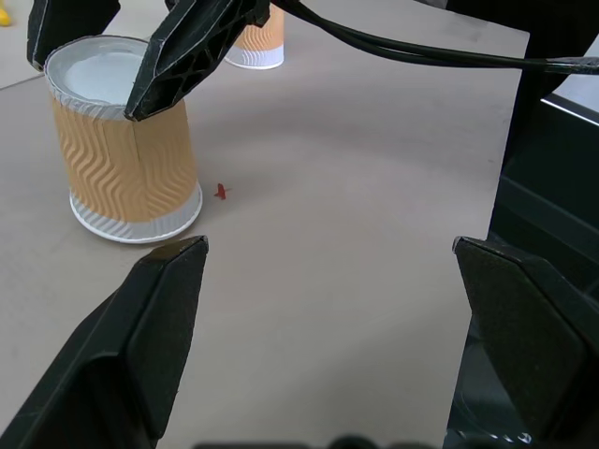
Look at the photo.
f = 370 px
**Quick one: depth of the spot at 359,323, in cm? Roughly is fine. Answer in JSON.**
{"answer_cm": 19}

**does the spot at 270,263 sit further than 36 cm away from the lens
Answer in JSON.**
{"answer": false}

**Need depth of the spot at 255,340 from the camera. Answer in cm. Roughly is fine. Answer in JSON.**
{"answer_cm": 18}

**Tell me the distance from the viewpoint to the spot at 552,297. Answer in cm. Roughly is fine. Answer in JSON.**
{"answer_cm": 7}

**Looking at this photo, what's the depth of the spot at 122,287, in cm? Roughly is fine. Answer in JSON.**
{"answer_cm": 7}

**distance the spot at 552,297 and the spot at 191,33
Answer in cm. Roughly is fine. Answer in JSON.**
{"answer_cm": 14}

